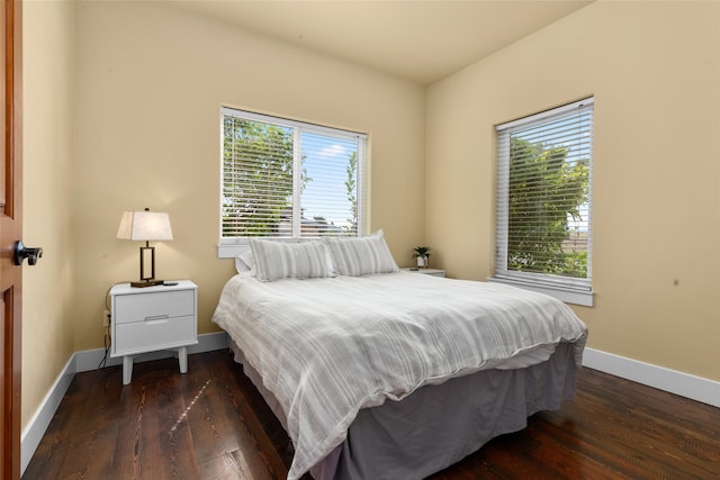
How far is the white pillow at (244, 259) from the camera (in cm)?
315.6
